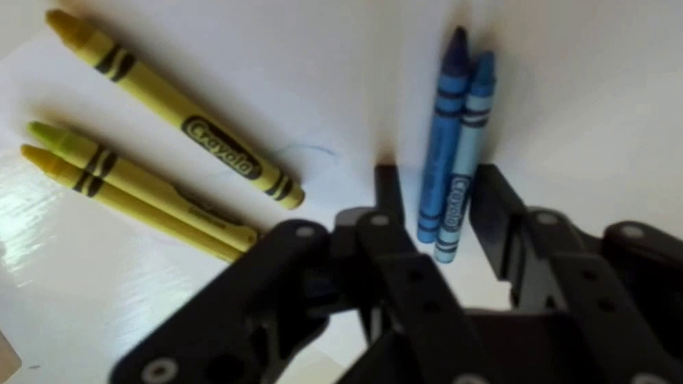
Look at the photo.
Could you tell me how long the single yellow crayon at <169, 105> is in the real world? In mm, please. 91 mm
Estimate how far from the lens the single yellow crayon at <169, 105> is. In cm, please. 13.6 cm
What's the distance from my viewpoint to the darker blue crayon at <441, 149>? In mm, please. 154 mm
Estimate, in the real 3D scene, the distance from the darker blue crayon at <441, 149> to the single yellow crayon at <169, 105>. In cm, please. 8.0 cm
